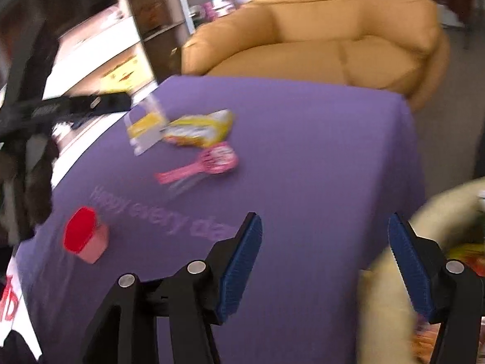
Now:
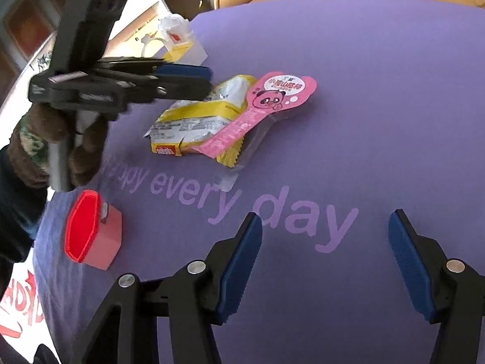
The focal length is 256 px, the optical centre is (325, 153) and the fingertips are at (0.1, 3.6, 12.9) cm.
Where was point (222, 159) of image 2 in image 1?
[179, 197]
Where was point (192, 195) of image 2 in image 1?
[160, 218]
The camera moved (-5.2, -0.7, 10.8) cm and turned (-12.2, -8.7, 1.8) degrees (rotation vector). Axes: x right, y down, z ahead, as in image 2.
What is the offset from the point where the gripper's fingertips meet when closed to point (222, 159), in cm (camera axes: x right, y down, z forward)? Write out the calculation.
Match in image 1: (179, 197)
Lens distortion: too large to triangulate
Estimated depth ≈ 15.1 cm
Right of the camera ≈ -6.4 cm
Down from the camera ≈ 0.4 cm
Offset = (right, down, depth) - fingertips = (-6.4, 0.4, 15.1) - (0.1, 3.6, 12.9) = (-6.5, -3.2, 2.2) cm
Between the fingers? no
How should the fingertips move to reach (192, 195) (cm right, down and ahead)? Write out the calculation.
Match in image 1: (160, 218)
Lens distortion: too large to triangulate
Estimated depth ≈ 16.2 cm
Right of the camera ≈ -9.4 cm
Down from the camera ≈ 2.9 cm
Offset = (right, down, depth) - fingertips = (-9.4, 2.9, 16.2) - (0.1, 3.6, 12.9) = (-9.5, -0.7, 3.3) cm
Between the fingers? no
